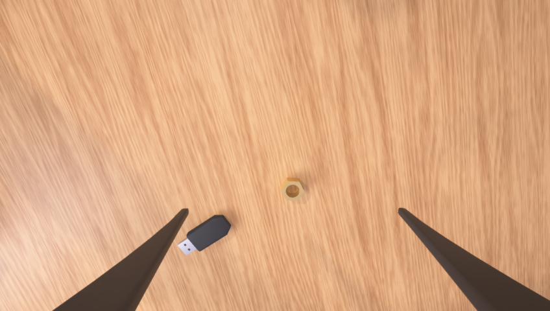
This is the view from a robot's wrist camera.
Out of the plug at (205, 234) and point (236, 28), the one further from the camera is the plug at (205, 234).
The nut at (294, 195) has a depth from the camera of 23.7 cm.
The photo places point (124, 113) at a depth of 22.4 cm.
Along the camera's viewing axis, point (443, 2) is 20.4 cm out.
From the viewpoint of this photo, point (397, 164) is 23.6 cm away.
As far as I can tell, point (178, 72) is 21.6 cm from the camera.
